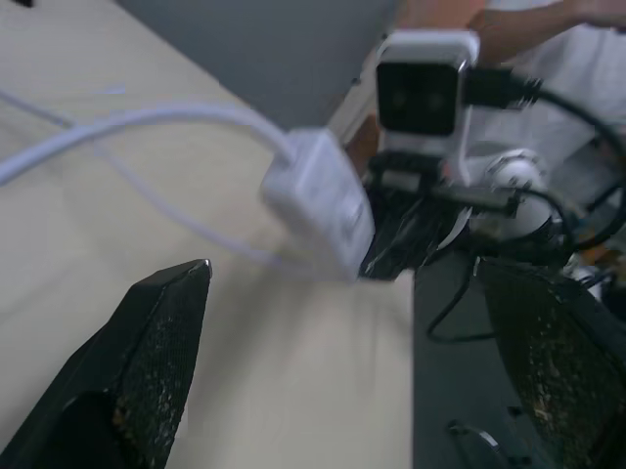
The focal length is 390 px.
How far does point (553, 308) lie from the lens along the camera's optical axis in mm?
72

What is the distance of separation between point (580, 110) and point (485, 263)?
135mm

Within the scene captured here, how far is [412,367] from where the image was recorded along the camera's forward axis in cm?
34.7

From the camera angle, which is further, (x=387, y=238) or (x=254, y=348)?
(x=254, y=348)

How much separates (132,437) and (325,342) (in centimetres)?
25.2

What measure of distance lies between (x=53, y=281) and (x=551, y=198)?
324 mm

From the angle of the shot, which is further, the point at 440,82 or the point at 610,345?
the point at 440,82

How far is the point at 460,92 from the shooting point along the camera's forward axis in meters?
0.174

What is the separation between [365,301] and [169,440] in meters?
0.325

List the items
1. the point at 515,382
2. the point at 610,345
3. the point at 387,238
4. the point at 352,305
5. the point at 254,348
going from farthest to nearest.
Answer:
1. the point at 352,305
2. the point at 254,348
3. the point at 387,238
4. the point at 515,382
5. the point at 610,345

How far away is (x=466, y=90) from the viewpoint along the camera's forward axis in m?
0.176

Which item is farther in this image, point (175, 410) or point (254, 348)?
point (254, 348)

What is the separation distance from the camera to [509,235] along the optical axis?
0.988 ft

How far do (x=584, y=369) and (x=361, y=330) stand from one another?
286 millimetres

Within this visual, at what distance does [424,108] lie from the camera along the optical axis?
18.6cm

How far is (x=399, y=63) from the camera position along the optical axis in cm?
17.9

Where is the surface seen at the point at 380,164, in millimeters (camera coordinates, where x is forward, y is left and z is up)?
(209, -36, 39)

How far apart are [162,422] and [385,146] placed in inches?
7.09

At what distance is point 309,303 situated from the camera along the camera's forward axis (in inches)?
12.89

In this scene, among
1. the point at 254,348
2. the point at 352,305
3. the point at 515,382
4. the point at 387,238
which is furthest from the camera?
the point at 352,305

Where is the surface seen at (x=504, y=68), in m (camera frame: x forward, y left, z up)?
(0.173, -0.087, 0.076)

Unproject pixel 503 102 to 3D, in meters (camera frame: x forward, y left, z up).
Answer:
(0.176, -0.088, 0.062)

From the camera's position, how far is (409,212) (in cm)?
18.7
